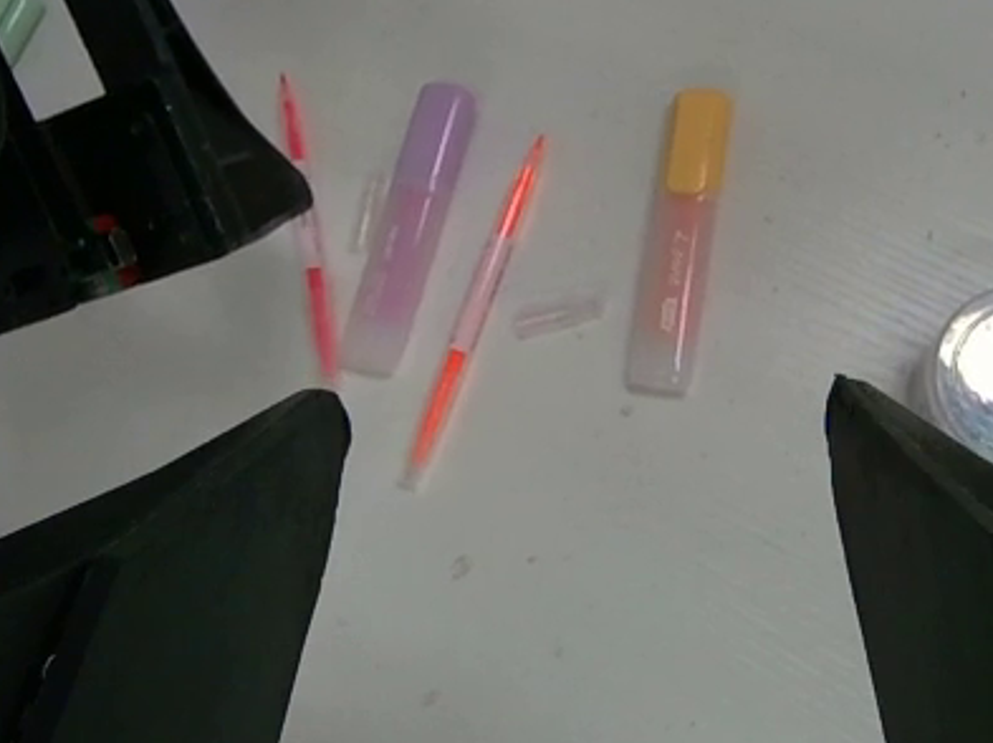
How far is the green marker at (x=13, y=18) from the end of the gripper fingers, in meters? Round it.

0.43 m

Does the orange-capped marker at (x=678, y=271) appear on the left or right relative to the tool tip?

right

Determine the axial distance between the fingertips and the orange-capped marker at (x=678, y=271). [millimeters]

157 mm

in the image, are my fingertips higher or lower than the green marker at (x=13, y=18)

lower

